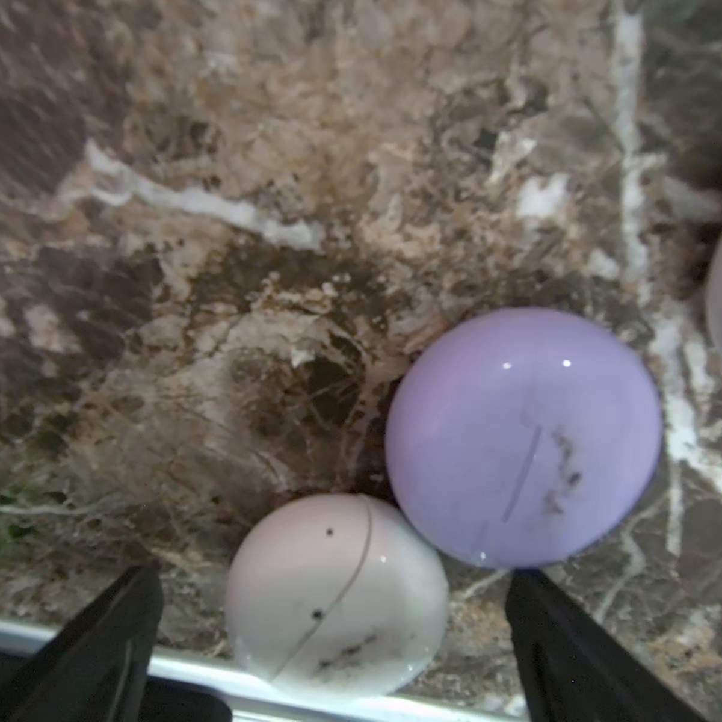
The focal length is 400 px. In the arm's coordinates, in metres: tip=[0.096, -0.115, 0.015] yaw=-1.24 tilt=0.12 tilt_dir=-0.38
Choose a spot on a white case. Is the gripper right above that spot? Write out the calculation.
White case: at (333, 601)
Going straight down, the gripper lands at: (333, 589)
Offset right in the image ≈ -0.001 m
Offset up in the image ≈ 0.012 m (measured in the arm's xy plane; from this camera angle, the point appears below the landing spot)
Image right, in the arm's axes = (cos(yaw), sin(yaw)) = (cos(-1.24), sin(-1.24)) = (0.325, -0.946)
Image up, in the arm's axes = (-sin(yaw), cos(yaw)) = (0.946, 0.325)
Move = offset right × image right + offset up × image up = -0.001 × (0.325, -0.946) + 0.012 × (0.946, 0.325) = (0.011, 0.005) m
New position = tip + move = (0.096, -0.115) + (0.011, 0.005) = (0.107, -0.110) m
Distance to move = √(0.011² + 0.005²) = 0.012 m
Lined up (within 0.02 m)? 0.012 < 0.02, so yes
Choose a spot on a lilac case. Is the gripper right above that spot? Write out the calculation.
Lilac case: at (521, 438)
Going straight down, the gripper lands at: (333, 589)
Offset right in the image ≈ 0.030 m
Offset up in the image ≈ 0.046 m
Image right, in the arm's axes = (cos(yaw), sin(yaw)) = (cos(-1.24), sin(-1.24)) = (0.325, -0.946)
Image up, in the arm's axes = (-sin(yaw), cos(yaw)) = (0.946, 0.325)
Move = offset right × image right + offset up × image up = 0.030 × (0.325, -0.946) + 0.046 × (0.946, 0.325) = (0.053, -0.013) m
New position = tip + move = (0.096, -0.115) + (0.053, -0.013) = (0.149, -0.128) m
Distance to move = √(0.053² + (-0.013)²) = 0.055 m
Lined up (within 0.02 m)? 0.055 ≥ 0.02, so no
